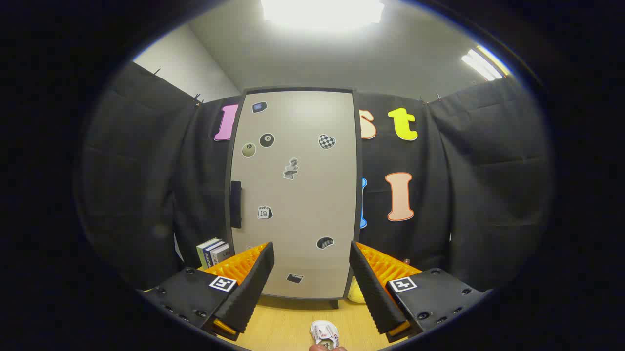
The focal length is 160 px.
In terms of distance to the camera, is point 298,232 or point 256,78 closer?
point 298,232

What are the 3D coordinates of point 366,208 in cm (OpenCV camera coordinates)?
(27.4, 17.1, 84.3)

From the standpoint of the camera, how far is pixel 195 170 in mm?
850

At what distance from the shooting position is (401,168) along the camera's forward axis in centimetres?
83.8

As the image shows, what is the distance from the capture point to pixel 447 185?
759 millimetres

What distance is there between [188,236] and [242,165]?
3.108 ft

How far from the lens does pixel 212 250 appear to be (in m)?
0.499

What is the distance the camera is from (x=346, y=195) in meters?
0.415

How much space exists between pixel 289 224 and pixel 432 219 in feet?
2.842

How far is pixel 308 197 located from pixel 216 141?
0.861 m

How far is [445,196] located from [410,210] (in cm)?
27.8

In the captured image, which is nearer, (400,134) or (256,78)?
(400,134)

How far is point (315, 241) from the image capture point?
413 mm

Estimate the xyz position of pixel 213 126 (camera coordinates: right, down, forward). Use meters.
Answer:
(-0.717, -0.439, 0.884)

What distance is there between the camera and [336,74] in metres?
1.889

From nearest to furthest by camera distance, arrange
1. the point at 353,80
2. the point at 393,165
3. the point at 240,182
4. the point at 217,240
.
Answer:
1. the point at 240,182
2. the point at 217,240
3. the point at 393,165
4. the point at 353,80

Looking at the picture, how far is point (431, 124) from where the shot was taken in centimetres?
80.3

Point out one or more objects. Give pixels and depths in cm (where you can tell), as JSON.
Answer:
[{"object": "small white shoe", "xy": [324, 334]}, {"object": "dark handle", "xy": [236, 204], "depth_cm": 38.8}, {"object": "shoe cabinet", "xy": [298, 195], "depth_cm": 41.5}]
